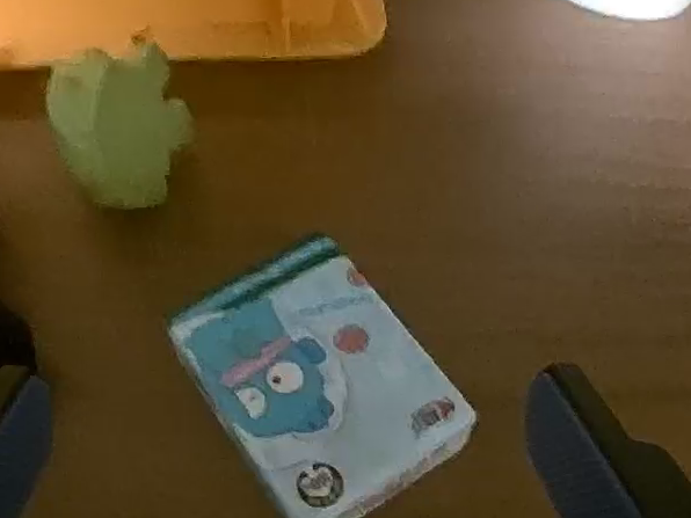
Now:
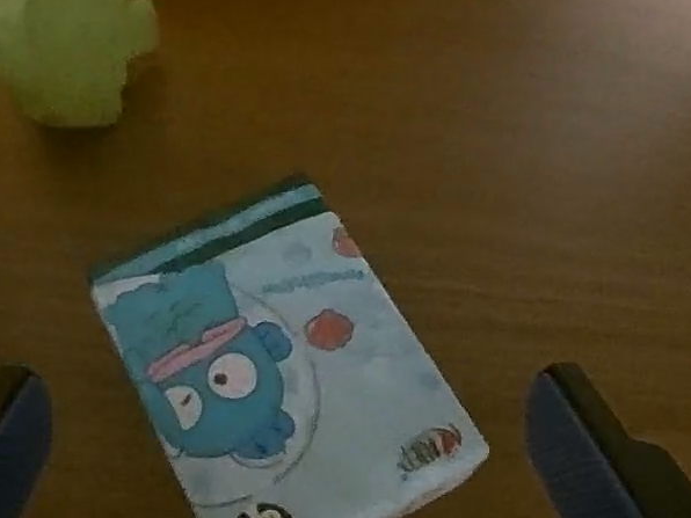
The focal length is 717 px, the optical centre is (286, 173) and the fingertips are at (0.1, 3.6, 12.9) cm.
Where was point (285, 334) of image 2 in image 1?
[319, 344]
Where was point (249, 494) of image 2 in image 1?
[306, 458]
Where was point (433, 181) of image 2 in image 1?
[421, 226]
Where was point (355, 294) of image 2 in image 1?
[368, 313]
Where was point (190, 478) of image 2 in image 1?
[260, 452]
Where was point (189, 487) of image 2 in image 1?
[260, 459]
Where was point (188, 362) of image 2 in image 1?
[251, 370]
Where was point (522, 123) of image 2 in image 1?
[492, 173]
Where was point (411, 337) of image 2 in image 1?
[410, 339]
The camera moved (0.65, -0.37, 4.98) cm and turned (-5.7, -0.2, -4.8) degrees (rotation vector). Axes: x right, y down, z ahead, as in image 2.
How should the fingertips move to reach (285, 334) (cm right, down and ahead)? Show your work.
Same point in image 1: (319, 344)
Lens distortion: small
With the camera's turn undone = (319, 344) rotated by (5.7, 0.2, 4.8) degrees = (310, 272)
Disparity in y = 272 - 334 = -62 px
Pixels from centre = 272 - 173 = 99 px
Depth = (focal length · move down - pixels from centre · move ahead) / disparity = (717 · (-0.37) - 99 · 4.98) / (-62) = (-265.29 - 493.02) / (-62) = -758.31 / (-62) = 12.2 cm
Right of the camera = (x - centre x) · depth / focal length = (285 - 286) · 12.2 / 717 = 0.0 cm
Down from the camera = (y - centre y) · depth / focal length = (334 - 173) · 12.2 / 717 = 2.7 cm
Offset = (right, down, depth) - fingertips = (0.0, 2.7, 12.2) - (0.1, 3.6, 12.9) = (-0.1, -0.9, -0.7) cm
Would closing now pinch that exact spot? maybe
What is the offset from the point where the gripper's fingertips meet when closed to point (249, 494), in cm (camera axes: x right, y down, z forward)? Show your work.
Same point in image 1: (306, 458)
Lens distortion: large, but it has little effect on this depth
With the camera's turn undone = (306, 458) rotated by (5.7, 0.2, 4.8) degrees = (288, 379)
Disparity in y = 379 - 494 = -115 px
Pixels from centre = 379 - 173 = 206 px
Depth = (focal length · move down - pixels from centre · move ahead) / disparity = (717 · (-0.37) - 206 · 4.98) / (-115) = (-265.29 - 1025.88) / (-115) = -1291.17 / (-115) = 11.2 cm
Right of the camera ≈ -0.6 cm
Down from the camera ≈ 5.4 cm
Offset = (right, down, depth) - fingertips = (-0.6, 5.4, 11.2) - (0.1, 3.6, 12.9) = (-0.7, 1.8, -1.7) cm
Would closing now pinch that exact spot? maybe
